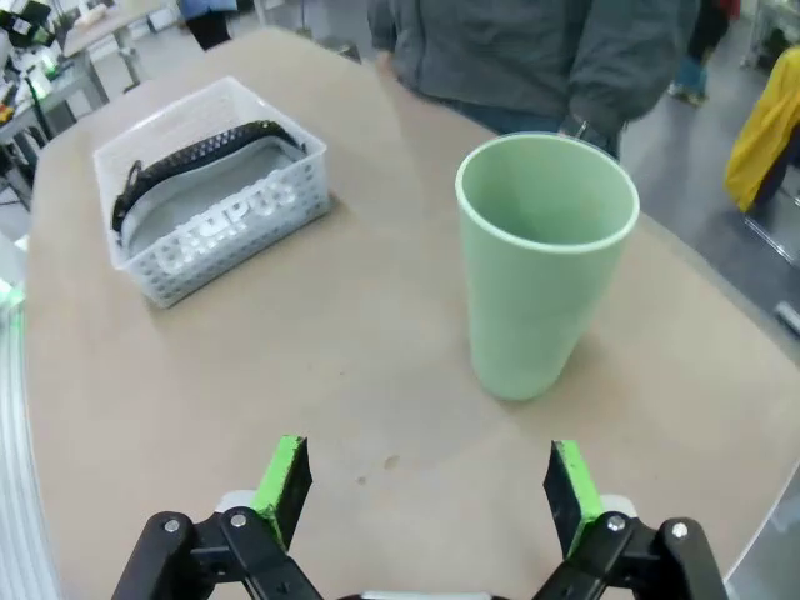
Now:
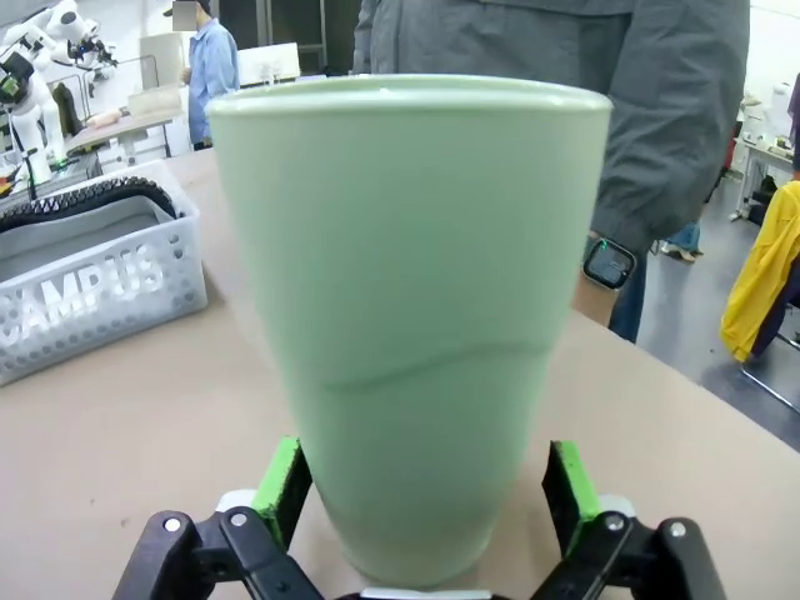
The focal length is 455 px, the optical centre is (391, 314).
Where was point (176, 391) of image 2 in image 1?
[340, 281]
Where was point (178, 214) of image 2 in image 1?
[300, 145]
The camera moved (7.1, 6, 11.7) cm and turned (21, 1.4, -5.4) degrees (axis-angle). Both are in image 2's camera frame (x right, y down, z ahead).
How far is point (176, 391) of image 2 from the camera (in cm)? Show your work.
In image 1: (340, 281)
Lens distortion: too large to triangulate
Estimated depth ≈ 24.7 cm
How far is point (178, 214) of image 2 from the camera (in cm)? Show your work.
In image 1: (300, 145)
Lens distortion: too large to triangulate
Estimated depth ≈ 29.3 cm
